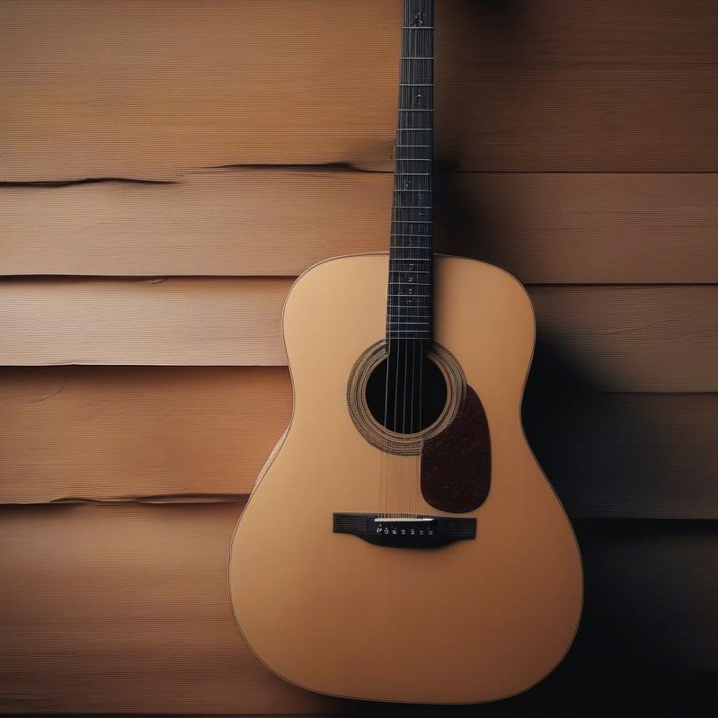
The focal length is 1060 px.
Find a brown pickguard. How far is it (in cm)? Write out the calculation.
Location: (458, 460)
Opposite edges: (446, 511), (475, 392)
Span in the image = sqrt((475 - 446)^2 + (511 - 392)^2) = 122 px
True span: about 14.0 cm
Distance from the camera = focal length * true span / span in the image = 1060 * 14.0 / 122 = 121.6 cm
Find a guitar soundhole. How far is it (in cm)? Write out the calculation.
Location: (405, 393)
Opposite edges: (368, 412), (442, 375)
Span in the image = sqrt((442 - 368)^2 + (412 - 375)^2) = 83 px
True span: about 9.6 cm
Distance from the camera = focal length * true span / span in the image = 1060 * 9.6 / 83 = 122.6 cm
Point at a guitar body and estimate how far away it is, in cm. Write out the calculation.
Location: (344, 471)
Opposite edges: (381, 254), (411, 699)
Span in the image = sqrt((411 - 381)^2 + (699 - 254)^2) = 446 px
True span: about 50.8 cm
Distance from the camera = focal length * true span / span in the image = 1060 * 50.8 / 446 = 120.7 cm
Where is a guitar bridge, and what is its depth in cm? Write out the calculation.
Location: (406, 528)
Opposite edges: (335, 527), (476, 532)
Span in the image = sqrt((476 - 335)^2 + (532 - 527)^2) = 141 px
True span: about 16.1 cm
Distance from the camera = focal length * true span / span in the image = 1060 * 16.1 / 141 = 121.0 cm
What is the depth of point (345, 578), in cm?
120.3
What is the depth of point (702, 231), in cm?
134.2
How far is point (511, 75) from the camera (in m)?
1.331
